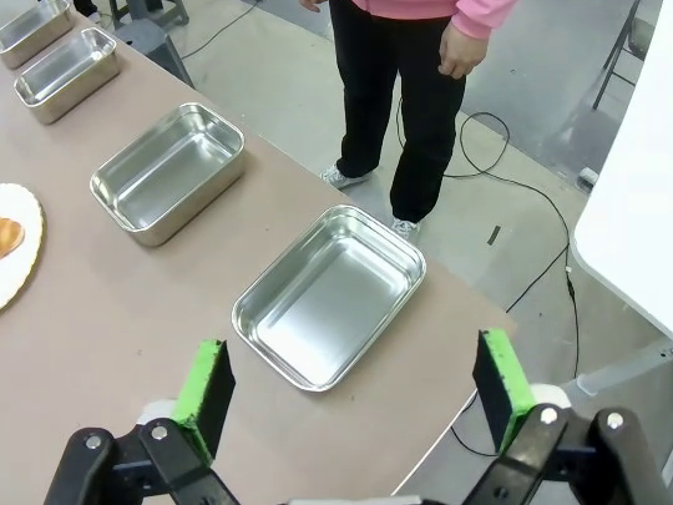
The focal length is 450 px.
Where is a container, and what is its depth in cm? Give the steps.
Pixel: (310, 316)
Opposite edges: (269, 362), (388, 229)
Size in pixels = √((388 - 269)² + (362 - 229)²) = 178 px
True size ≈ 18.7 cm
Distance from the camera = focal length × true size / size in pixels = 450 × 18.7 / 178 = 47.3 cm
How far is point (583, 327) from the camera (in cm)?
134.7
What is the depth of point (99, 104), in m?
0.656
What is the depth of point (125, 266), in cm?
50.8
